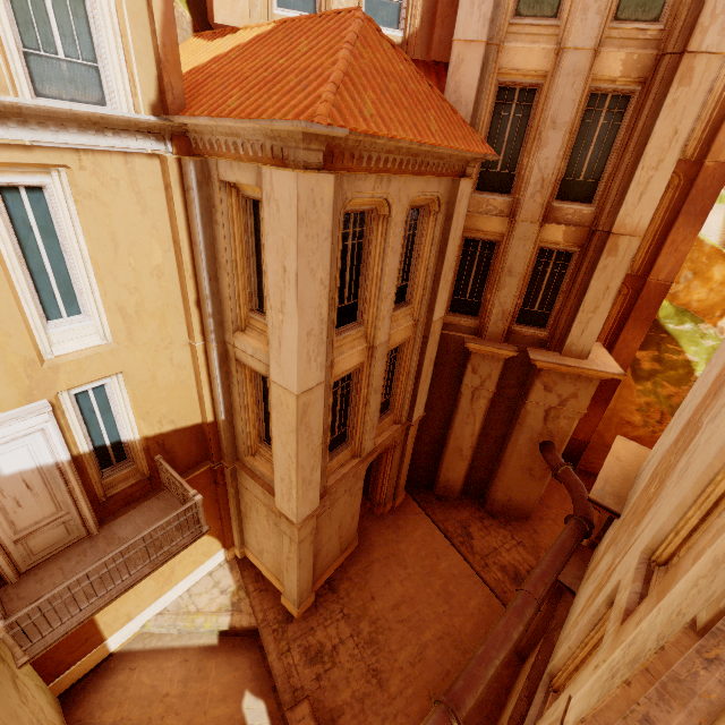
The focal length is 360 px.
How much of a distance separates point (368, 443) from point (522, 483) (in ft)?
24.1

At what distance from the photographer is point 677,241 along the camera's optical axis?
501 inches

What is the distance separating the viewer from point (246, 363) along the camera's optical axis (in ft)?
27.7

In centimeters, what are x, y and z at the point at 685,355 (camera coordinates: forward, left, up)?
(1580, -1410, 32)

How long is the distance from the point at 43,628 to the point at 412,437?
10.7 m

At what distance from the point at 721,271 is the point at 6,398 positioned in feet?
76.4

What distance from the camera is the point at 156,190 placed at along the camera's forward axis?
693 centimetres

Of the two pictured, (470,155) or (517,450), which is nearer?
(470,155)

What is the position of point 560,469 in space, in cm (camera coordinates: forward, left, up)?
(1205, -657, -356)

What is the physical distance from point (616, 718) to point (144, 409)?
9171 millimetres

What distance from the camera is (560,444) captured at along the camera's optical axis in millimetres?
13148

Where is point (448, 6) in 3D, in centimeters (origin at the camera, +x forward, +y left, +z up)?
(927, -219, 911)

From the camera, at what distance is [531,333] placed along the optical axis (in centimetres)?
1217

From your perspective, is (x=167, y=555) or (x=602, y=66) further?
(x=602, y=66)

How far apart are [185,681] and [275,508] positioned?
6.10 meters

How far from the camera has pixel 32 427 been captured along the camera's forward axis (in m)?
6.55

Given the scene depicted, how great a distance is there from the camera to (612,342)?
15.1 meters

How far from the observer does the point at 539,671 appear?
7.21 meters

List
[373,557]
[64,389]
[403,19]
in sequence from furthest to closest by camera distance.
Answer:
1. [373,557]
2. [403,19]
3. [64,389]

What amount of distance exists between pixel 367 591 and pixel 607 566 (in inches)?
315

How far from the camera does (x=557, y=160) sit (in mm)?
9633

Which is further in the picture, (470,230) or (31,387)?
(470,230)

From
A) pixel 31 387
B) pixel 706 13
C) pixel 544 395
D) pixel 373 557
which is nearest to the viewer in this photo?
pixel 31 387
